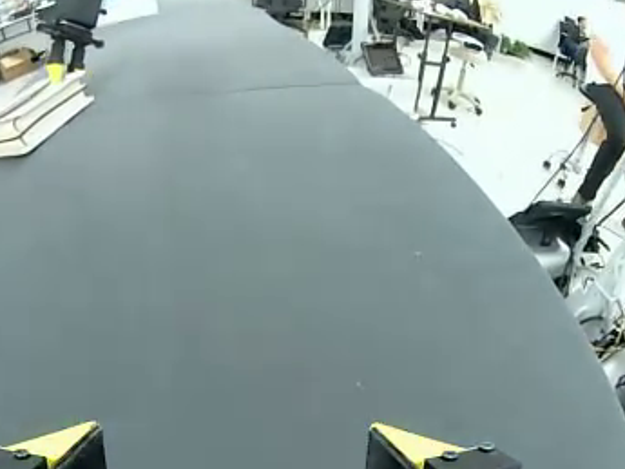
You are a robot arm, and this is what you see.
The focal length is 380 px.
In this picture, how far from the camera is pixel (332, 263)? No need to be exact.
Answer: ~31 centimeters
In this picture, how far from the camera is pixel (470, 134)? No need to be exact.
Answer: ~238 centimeters
In this picture, how far from the camera is pixel (480, 113)? No need to be exact.
Answer: ~264 centimeters
In this picture, how far from the camera is pixel (100, 96)? No need to be exact.
Answer: ~59 centimeters
In this picture, how far from the camera is pixel (22, 47)? No need to be exact.
Answer: ~356 centimeters
